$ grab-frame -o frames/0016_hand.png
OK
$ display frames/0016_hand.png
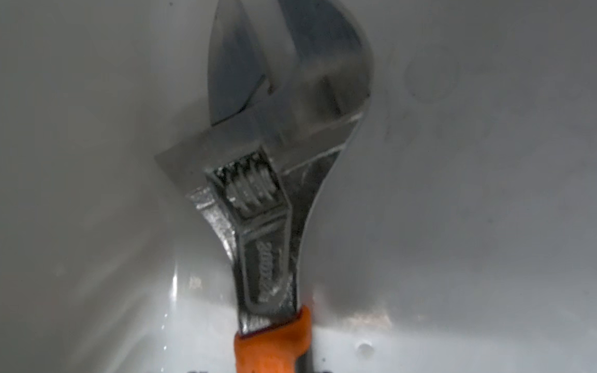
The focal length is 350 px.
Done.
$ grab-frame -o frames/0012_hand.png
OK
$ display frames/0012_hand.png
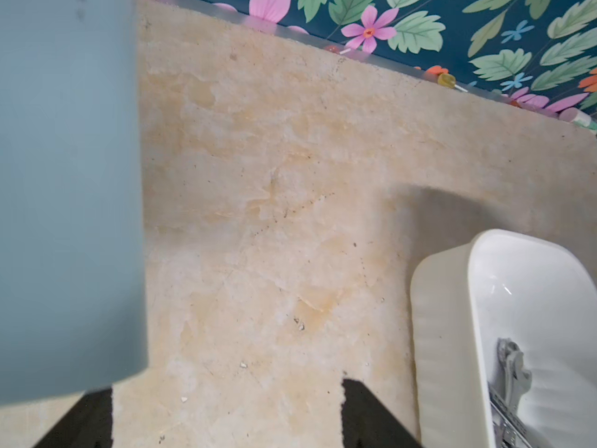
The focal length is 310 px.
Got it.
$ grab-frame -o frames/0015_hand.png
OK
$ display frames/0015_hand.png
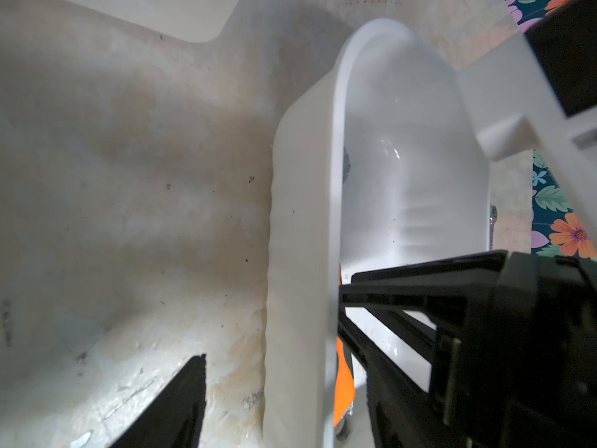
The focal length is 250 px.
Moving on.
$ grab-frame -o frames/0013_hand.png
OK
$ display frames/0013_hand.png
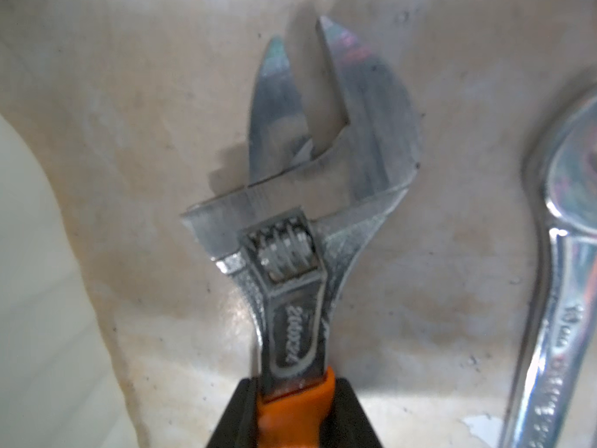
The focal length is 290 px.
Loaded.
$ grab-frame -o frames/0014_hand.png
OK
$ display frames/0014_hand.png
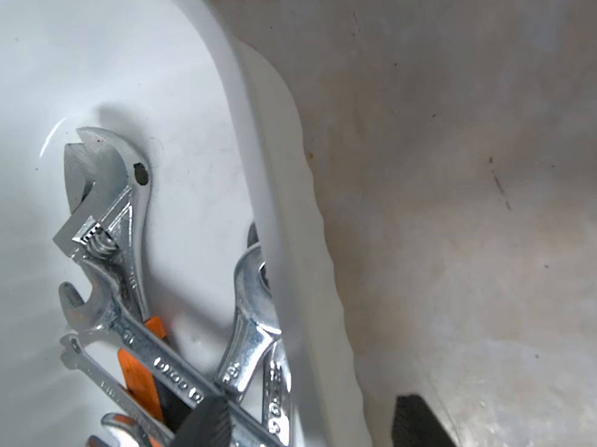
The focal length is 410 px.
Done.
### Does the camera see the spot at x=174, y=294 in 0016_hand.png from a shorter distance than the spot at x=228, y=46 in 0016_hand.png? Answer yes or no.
No

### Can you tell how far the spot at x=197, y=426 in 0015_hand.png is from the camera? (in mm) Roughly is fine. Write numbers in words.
Seventy-seven millimetres

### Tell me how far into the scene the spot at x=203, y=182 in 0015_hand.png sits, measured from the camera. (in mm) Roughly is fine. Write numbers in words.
One hundred twenty-six millimetres

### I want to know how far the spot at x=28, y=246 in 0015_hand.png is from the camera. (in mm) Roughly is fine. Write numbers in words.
Eighty-nine millimetres

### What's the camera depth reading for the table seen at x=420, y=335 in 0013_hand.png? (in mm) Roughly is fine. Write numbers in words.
Ninety-one millimetres

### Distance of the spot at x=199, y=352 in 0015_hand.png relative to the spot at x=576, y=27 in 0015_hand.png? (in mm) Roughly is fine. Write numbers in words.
One hundred sixty-four millimetres

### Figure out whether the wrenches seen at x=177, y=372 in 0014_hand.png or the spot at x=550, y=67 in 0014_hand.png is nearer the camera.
The spot at x=550, y=67 in 0014_hand.png

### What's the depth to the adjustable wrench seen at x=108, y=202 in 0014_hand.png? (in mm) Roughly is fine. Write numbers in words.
One hundred seventy-six millimetres

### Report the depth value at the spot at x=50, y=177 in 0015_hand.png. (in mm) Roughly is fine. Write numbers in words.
Ninety-three millimetres

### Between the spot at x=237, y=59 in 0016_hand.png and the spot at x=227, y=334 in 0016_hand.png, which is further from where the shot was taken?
The spot at x=227, y=334 in 0016_hand.png

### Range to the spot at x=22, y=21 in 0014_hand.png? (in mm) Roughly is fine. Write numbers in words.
One hundred twenty-five millimetres

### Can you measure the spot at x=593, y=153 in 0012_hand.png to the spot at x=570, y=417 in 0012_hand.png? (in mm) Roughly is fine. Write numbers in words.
Four hundred five millimetres

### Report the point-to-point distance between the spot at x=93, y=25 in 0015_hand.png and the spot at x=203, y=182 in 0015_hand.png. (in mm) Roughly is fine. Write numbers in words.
Seventy-one millimetres

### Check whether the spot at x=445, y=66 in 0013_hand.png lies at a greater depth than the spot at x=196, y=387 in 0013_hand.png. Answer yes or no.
No

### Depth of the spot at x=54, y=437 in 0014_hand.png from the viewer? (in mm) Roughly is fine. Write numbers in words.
One hundred ninety-two millimetres

